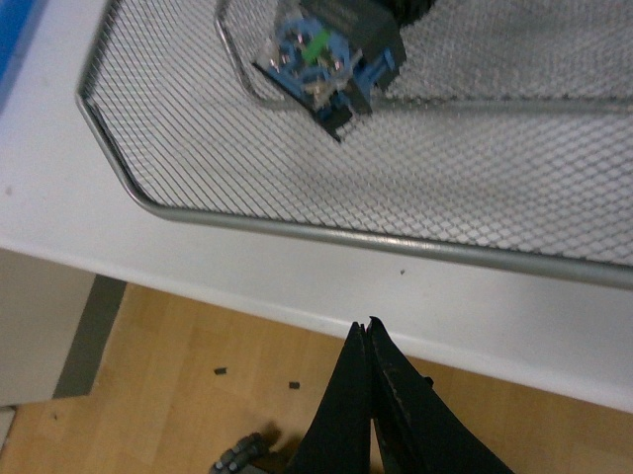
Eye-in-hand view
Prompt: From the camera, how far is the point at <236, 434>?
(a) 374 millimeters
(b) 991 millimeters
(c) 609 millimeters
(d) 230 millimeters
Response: (b) 991 millimeters

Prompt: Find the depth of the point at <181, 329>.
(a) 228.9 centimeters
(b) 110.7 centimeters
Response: (b) 110.7 centimeters

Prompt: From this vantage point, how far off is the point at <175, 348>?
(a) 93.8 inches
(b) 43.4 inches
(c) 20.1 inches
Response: (b) 43.4 inches

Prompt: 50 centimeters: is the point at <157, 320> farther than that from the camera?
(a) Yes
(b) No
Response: (a) Yes

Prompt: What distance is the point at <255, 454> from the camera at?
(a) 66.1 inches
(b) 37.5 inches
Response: (b) 37.5 inches

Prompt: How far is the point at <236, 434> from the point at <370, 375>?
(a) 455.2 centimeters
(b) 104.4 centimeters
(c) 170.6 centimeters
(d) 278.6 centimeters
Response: (b) 104.4 centimeters

